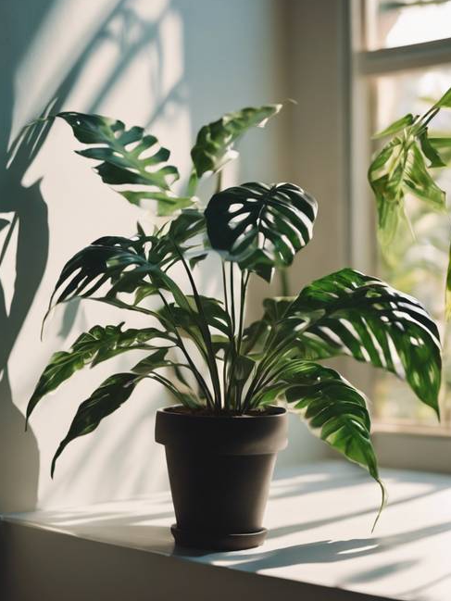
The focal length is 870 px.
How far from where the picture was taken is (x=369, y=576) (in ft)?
4.02

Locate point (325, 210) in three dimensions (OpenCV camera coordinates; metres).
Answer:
(0.28, -0.25, 2.40)

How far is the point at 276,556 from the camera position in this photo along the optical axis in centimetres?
135

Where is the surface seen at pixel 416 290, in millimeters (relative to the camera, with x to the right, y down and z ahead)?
(510, -27, 2329)

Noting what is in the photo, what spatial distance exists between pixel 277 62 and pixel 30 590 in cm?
153

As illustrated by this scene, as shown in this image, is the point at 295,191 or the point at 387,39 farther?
the point at 387,39

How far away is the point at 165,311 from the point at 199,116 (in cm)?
74

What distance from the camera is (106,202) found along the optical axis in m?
1.80

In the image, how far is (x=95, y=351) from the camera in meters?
1.50

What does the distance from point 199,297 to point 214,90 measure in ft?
2.69

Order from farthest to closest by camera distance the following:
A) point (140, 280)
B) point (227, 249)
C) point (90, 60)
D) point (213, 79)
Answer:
point (213, 79) → point (90, 60) → point (140, 280) → point (227, 249)

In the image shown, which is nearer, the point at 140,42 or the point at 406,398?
the point at 140,42

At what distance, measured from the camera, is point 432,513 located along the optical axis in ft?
5.59

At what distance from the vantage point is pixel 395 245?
2.35 meters

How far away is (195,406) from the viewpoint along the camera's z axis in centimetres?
154

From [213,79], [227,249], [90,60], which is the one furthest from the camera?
[213,79]

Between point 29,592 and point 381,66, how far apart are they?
160 cm

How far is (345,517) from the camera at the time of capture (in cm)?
166

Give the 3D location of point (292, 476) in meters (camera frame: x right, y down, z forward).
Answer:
(0.16, 0.43, 2.15)

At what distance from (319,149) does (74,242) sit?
0.93m

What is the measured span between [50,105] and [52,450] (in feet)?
2.18

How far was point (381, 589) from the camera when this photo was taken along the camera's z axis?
1.15 metres

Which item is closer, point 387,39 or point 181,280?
point 181,280
